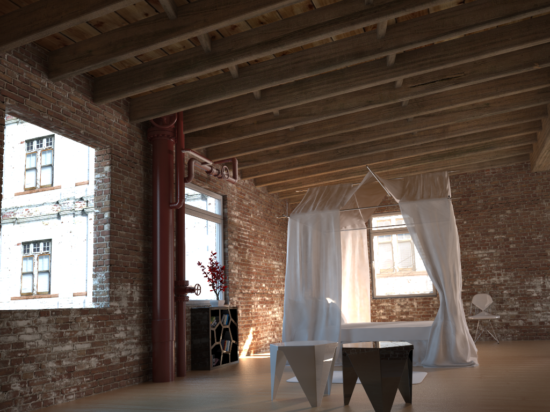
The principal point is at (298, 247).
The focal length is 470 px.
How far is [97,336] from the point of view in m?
4.92

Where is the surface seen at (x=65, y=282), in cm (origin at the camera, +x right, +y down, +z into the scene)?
(-928, 142, 1890)

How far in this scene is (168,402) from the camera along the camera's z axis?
4252mm

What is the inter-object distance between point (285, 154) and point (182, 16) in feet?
11.6

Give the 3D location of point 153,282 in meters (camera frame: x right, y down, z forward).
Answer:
(-1.73, 0.42, 5.65)

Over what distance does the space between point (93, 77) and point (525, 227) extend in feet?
25.2

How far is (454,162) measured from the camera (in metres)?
8.90

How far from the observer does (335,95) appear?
5502 mm

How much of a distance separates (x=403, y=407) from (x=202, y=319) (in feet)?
11.7

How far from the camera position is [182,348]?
5932 mm

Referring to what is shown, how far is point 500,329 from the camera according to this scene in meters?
8.92

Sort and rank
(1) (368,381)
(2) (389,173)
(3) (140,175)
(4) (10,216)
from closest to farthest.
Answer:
(1) (368,381) < (3) (140,175) < (2) (389,173) < (4) (10,216)

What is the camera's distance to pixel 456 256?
237 inches

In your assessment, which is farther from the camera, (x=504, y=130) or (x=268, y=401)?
(x=504, y=130)

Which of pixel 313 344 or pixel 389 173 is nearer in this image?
pixel 313 344

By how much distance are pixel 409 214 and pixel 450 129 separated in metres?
1.94

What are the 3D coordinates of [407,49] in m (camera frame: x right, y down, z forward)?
(1.06, -1.95, 4.66)

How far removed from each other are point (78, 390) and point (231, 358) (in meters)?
2.81

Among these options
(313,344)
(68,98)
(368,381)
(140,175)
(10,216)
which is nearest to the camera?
(368,381)

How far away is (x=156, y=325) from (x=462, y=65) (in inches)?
186

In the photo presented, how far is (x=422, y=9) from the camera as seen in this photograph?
13.3 ft

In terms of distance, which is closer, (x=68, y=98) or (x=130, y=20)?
(x=130, y=20)

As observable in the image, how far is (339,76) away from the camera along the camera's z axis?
5.45 meters
